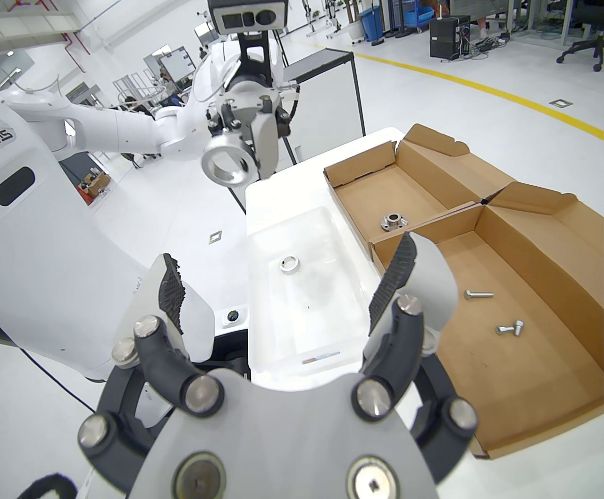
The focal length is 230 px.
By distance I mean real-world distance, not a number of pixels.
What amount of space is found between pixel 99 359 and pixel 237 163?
403 millimetres

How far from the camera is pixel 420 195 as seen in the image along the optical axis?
544 millimetres

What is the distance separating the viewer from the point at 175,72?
4.663m

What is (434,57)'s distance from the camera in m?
2.993

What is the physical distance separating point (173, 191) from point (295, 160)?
8.757ft

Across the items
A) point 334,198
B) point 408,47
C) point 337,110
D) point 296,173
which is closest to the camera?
point 334,198

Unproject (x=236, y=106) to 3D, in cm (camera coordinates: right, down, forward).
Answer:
(-5.8, -13.9, 23.1)

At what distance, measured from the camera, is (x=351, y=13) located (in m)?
4.140

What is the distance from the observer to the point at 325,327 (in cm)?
41.7

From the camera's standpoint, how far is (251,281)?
0.554 meters

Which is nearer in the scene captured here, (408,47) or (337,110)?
(337,110)

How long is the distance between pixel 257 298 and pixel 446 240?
16.57 inches

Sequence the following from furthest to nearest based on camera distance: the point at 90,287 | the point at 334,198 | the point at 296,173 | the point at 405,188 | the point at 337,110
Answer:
the point at 337,110 > the point at 296,173 > the point at 334,198 > the point at 405,188 > the point at 90,287

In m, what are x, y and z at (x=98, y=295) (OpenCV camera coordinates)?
(-0.308, 0.087, 0.354)

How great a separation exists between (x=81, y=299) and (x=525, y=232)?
698mm

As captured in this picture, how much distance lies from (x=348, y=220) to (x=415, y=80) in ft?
10.661

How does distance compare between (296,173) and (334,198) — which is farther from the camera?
(296,173)

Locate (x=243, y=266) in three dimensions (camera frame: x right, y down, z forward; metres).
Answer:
(-0.360, 0.191, 1.680)

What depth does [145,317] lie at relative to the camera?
7.8 cm

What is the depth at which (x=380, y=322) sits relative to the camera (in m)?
0.079

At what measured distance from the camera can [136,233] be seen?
9.134ft

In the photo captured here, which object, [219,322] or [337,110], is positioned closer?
[219,322]

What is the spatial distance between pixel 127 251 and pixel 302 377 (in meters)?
2.895
